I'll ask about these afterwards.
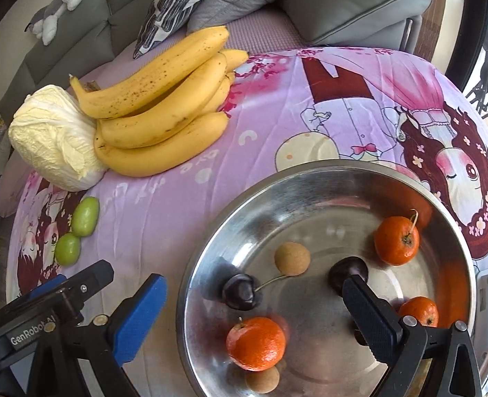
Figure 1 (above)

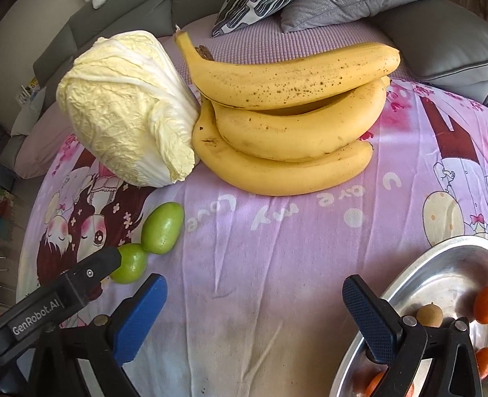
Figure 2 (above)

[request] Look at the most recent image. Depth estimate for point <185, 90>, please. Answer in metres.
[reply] 0.156
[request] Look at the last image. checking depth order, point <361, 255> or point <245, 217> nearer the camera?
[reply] point <361, 255>
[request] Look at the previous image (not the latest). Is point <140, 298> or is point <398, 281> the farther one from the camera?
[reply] point <398, 281>
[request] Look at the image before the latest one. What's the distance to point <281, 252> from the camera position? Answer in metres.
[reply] 0.145
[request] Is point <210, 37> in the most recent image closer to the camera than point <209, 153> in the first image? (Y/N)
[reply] N.
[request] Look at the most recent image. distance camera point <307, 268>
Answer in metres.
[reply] 0.160
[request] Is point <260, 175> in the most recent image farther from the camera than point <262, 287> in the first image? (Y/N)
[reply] Y.
